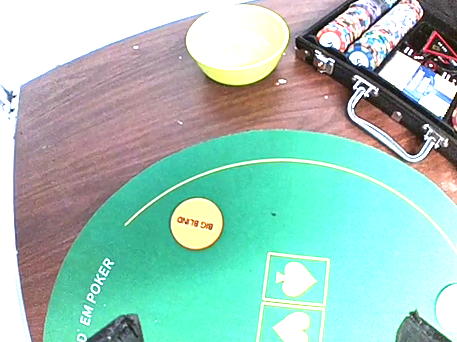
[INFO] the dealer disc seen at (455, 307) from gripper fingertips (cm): 25.3
